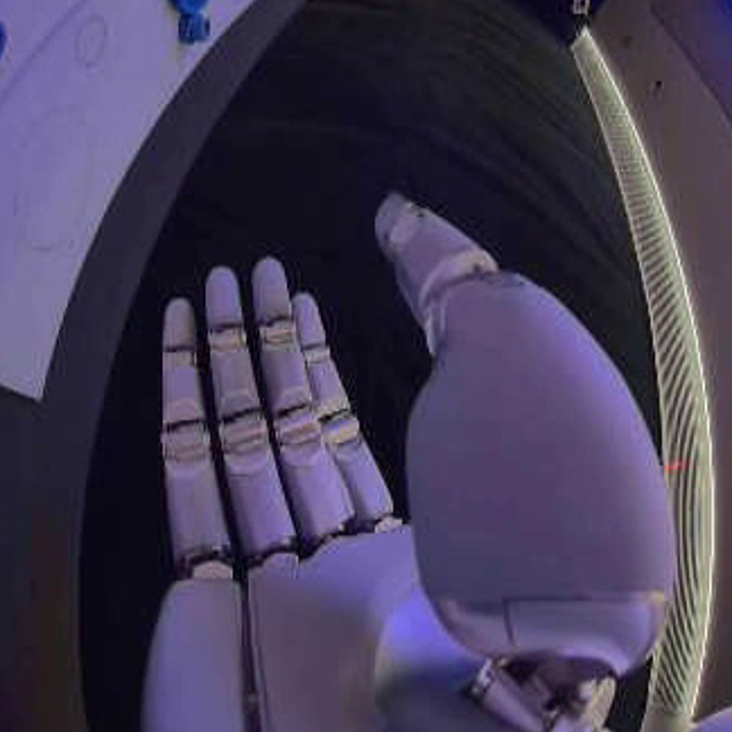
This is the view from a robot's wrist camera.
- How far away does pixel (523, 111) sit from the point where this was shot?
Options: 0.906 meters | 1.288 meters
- 0.906 meters
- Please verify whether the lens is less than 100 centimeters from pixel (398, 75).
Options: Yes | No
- Yes
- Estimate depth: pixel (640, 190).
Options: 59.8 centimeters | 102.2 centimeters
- 102.2 centimeters
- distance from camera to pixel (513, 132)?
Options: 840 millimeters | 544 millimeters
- 840 millimeters
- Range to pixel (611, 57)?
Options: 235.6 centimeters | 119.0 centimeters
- 119.0 centimeters
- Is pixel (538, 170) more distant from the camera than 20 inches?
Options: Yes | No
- Yes
